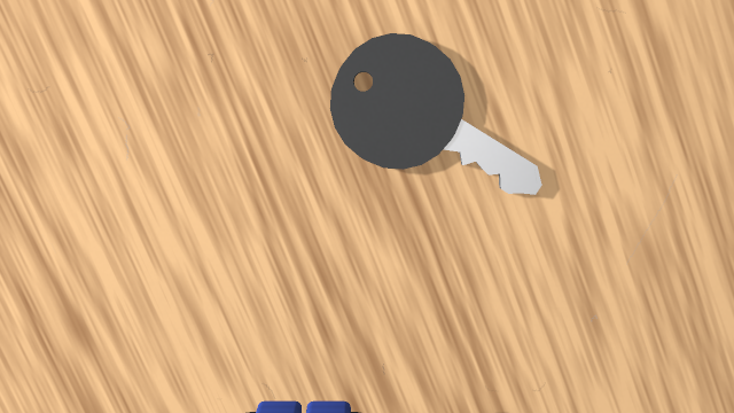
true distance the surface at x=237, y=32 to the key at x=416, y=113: 4.1cm
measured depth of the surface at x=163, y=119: 13.8cm
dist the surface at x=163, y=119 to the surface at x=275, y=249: 3.7cm
